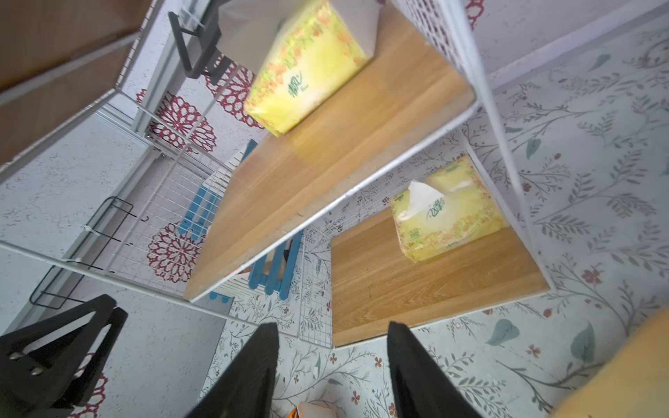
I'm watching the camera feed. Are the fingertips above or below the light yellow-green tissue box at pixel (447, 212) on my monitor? below
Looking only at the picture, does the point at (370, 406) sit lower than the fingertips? yes
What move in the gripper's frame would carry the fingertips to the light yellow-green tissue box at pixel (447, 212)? right 14.2 centimeters, down 5.0 centimeters, forward 19.6 centimeters
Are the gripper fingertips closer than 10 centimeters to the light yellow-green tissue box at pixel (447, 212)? no
